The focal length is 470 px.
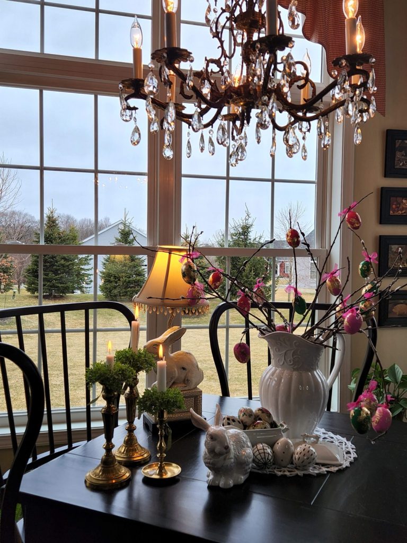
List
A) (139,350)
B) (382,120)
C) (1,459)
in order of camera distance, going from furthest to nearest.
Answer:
(382,120) → (1,459) → (139,350)

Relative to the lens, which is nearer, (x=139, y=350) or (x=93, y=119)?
(x=139, y=350)

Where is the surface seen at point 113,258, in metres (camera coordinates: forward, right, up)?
(2.45, -0.48, 0.07)

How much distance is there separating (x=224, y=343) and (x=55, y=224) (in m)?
1.10

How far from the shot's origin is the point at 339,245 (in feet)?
8.53

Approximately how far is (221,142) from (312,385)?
693mm

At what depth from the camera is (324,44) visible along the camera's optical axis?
2.46 meters

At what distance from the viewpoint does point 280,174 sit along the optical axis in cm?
269

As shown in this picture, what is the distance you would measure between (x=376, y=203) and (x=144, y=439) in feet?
6.45

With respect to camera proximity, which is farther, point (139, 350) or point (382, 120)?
point (382, 120)

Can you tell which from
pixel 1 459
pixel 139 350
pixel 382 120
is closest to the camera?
pixel 139 350

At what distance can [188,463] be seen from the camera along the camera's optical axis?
1181mm

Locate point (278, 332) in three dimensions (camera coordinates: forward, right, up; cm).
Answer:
(119, 19, -16)

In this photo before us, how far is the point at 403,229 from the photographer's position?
8.84 ft

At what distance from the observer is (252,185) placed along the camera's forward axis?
2.64 metres

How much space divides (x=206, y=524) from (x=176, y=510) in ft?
0.25

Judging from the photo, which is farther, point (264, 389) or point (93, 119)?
point (93, 119)

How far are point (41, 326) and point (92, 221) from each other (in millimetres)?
816

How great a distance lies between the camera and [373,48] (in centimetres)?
253

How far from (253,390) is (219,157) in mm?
1345

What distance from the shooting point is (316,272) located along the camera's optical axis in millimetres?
2654

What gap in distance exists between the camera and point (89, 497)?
1.01 m

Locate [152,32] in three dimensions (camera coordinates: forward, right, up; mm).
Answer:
(2445, -266, 1253)
